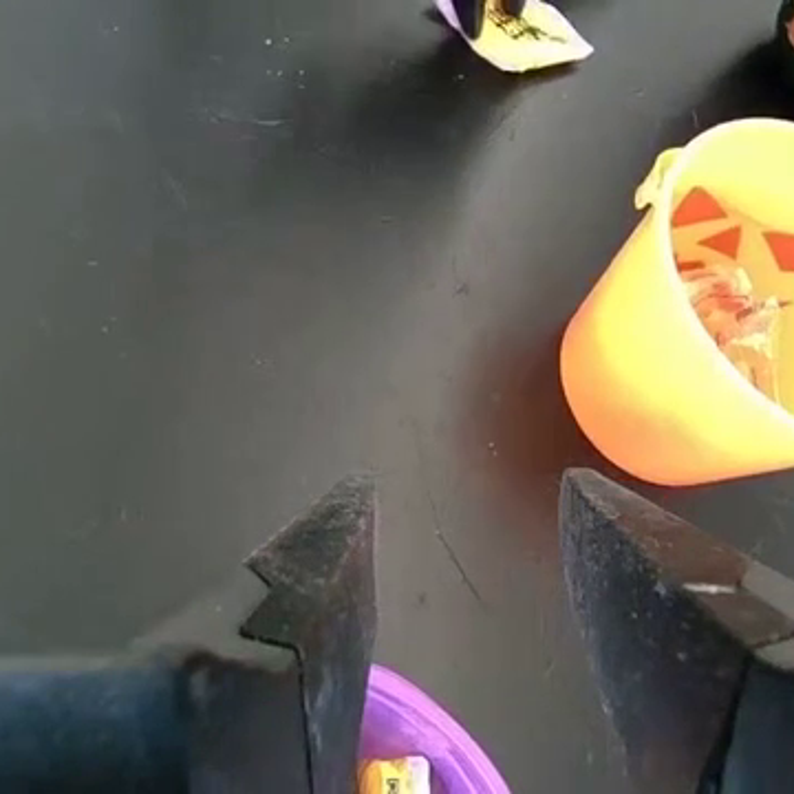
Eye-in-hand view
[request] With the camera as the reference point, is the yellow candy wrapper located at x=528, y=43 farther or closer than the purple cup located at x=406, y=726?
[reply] farther
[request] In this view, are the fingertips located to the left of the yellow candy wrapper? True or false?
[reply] true
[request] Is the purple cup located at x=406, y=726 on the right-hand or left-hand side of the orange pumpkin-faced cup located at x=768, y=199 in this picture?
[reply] left
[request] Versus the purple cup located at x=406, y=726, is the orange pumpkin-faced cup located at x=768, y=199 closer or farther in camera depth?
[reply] farther
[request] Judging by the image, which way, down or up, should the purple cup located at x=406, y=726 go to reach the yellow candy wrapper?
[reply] up
